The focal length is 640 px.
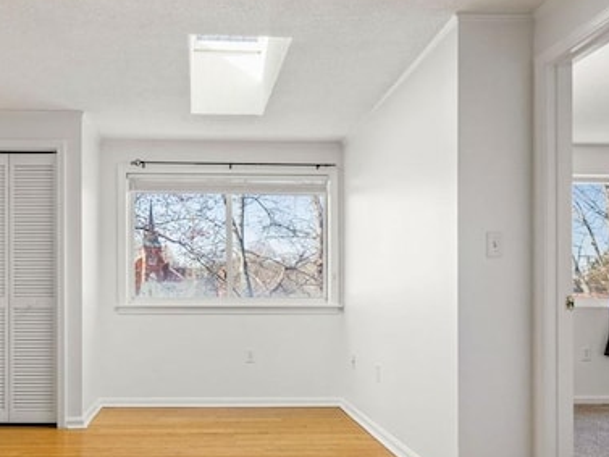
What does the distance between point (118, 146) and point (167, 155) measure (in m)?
0.44

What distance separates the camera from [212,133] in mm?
5499

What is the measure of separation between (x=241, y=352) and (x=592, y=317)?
3.30 metres

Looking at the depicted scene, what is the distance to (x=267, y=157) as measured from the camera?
586 centimetres

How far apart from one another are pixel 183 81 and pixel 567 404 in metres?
2.86

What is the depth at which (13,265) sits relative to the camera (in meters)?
4.65

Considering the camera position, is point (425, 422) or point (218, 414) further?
point (218, 414)

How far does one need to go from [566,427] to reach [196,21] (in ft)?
8.69

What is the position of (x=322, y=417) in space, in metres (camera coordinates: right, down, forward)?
(0.15, 1.56, 5.18)

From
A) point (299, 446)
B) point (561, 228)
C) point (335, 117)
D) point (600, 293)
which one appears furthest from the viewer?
point (600, 293)

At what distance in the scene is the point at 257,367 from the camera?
562 centimetres

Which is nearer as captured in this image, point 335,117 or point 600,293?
point 335,117

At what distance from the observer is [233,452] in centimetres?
389

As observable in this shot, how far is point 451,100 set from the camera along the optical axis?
3356 mm

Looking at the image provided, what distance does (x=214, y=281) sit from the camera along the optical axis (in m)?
5.78

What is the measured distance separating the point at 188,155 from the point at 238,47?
4.48 ft

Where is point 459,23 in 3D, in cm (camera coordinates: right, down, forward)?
(74, -98, 331)

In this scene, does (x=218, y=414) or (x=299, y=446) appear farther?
(x=218, y=414)

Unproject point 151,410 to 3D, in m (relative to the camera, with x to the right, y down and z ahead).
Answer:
(-1.31, 1.56, 5.22)

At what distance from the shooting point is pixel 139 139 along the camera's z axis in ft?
18.5

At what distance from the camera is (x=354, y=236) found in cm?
549

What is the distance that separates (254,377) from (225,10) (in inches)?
135

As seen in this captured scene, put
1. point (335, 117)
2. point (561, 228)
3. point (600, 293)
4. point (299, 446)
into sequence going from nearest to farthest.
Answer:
point (561, 228) < point (299, 446) < point (335, 117) < point (600, 293)
